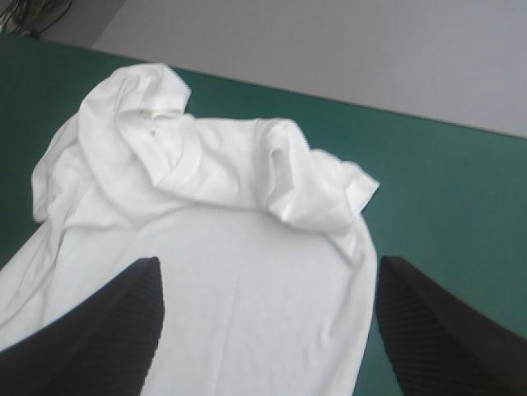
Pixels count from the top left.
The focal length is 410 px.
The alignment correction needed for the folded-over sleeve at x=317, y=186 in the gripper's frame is 6cm to the right and 9cm down.
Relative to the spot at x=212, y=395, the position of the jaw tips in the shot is higher.
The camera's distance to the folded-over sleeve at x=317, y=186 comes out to 44cm.
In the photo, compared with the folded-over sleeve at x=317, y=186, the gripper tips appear lower.
